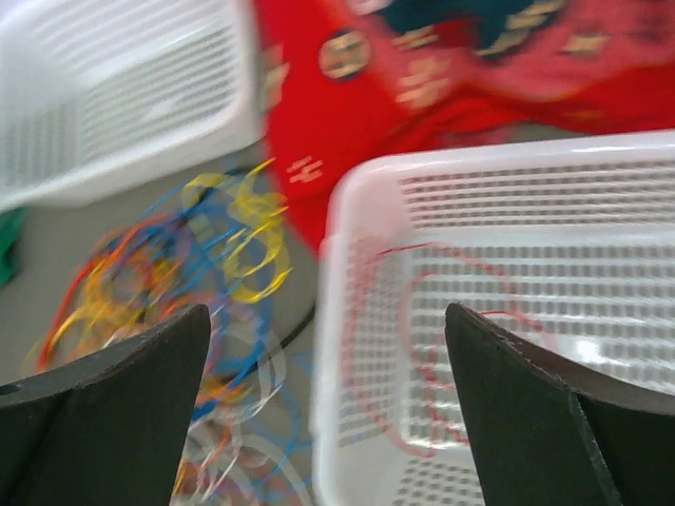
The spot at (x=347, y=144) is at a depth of 36.3 cm.
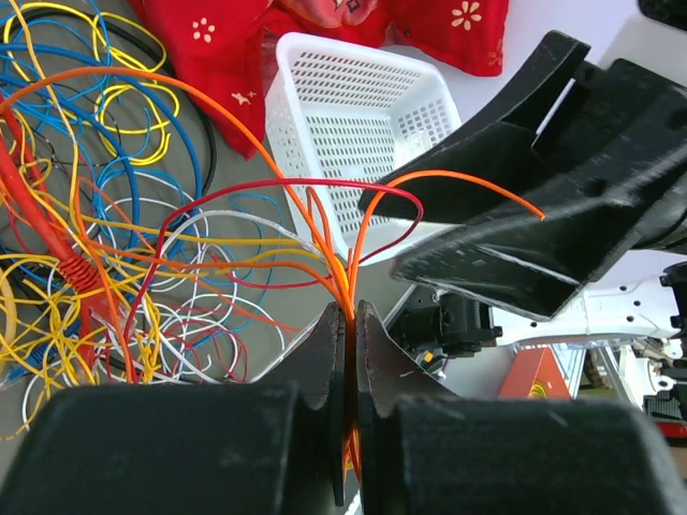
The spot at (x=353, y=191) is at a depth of 61.4 cm.
